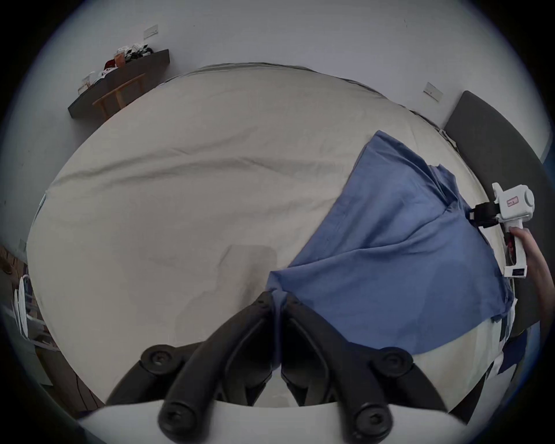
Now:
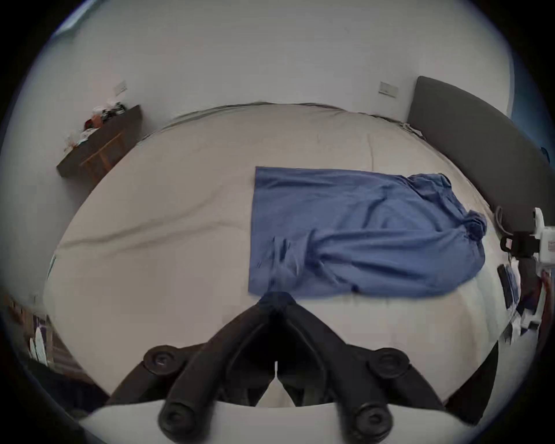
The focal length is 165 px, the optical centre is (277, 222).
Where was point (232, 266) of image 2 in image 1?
[265, 221]
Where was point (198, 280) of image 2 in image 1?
[210, 233]
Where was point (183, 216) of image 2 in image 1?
[202, 149]
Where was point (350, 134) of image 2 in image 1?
[394, 119]
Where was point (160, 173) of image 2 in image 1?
[181, 107]
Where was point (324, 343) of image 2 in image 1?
on the gripper
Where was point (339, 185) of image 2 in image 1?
[392, 160]
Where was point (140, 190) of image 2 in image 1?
[153, 122]
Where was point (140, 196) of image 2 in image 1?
[151, 127]
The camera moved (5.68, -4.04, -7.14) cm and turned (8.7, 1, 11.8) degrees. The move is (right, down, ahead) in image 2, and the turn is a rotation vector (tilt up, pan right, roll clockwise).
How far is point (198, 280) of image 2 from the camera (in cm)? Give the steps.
In image 1: (210, 233)
Lens distortion: too large to triangulate
Depth by eye ≈ 22.3 cm
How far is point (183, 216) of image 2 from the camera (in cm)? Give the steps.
In image 1: (202, 149)
Lens distortion: too large to triangulate
Depth by eye ≈ 30.6 cm
